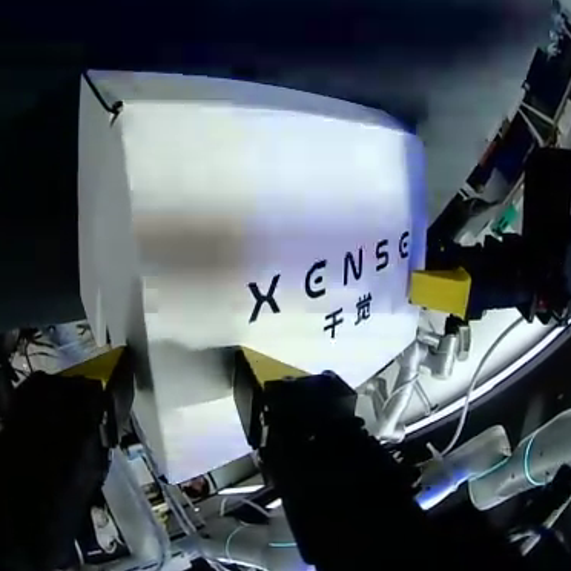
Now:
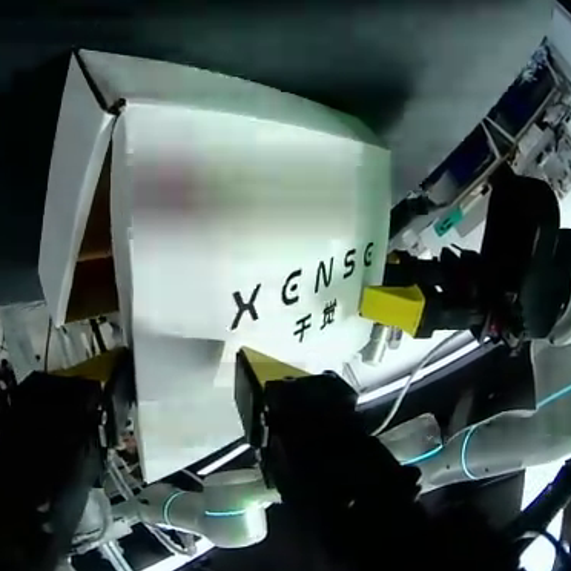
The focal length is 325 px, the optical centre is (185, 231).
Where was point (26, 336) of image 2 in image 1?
hidden
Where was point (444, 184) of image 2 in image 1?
[494, 183]
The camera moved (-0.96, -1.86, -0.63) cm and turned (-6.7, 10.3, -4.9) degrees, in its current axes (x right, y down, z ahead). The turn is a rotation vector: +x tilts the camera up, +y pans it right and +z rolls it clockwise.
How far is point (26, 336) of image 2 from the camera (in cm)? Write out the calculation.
Match in image 1: hidden, so can't triangulate
Depth by eye ~ 92.5 cm
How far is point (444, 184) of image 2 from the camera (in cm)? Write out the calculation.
Match in image 1: (494, 183)
Lens distortion: too large to triangulate
Depth by eye ~ 319.3 cm
